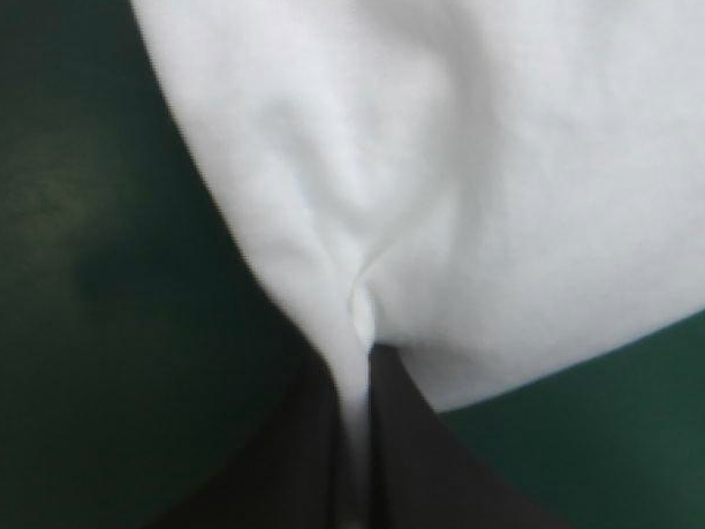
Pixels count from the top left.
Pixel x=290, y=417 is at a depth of 9 centimeters.
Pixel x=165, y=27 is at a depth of 9 centimeters.
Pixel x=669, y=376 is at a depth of 13 centimeters.
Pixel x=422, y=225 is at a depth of 11 centimeters.
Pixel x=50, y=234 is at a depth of 11 centimeters.
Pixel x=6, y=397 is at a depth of 12 centimeters.
